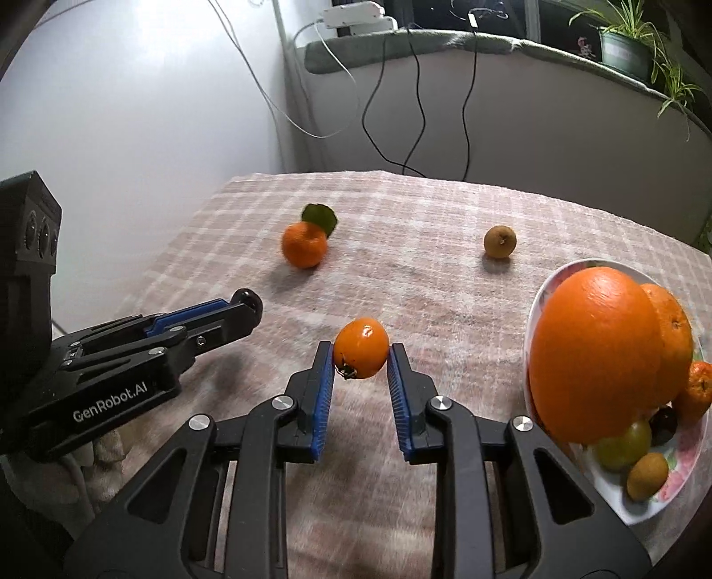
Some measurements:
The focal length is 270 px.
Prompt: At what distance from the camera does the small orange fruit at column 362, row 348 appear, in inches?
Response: 4.3in.

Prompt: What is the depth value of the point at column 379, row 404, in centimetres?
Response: 14.1cm.

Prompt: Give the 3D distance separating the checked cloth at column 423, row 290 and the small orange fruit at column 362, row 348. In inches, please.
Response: 3.8in.

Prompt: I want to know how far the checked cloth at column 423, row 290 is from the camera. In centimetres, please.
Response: 19.1cm.

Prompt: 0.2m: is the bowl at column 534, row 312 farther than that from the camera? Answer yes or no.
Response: No.

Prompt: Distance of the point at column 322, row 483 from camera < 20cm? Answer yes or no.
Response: Yes.

